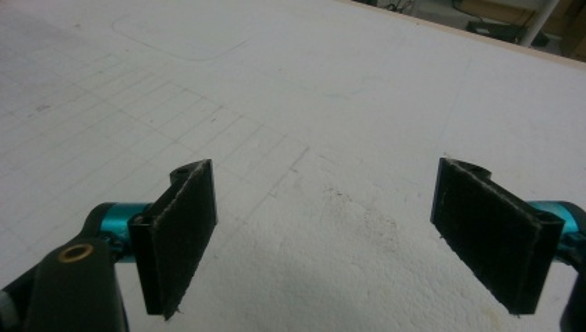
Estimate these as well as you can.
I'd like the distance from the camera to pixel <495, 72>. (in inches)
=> 11.5 inches
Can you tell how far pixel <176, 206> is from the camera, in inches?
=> 2.9 inches
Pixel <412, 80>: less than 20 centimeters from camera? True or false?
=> false
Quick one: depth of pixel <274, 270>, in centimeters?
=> 14.7 centimeters
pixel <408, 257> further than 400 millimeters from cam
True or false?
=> false
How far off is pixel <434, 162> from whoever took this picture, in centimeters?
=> 20.3 centimeters
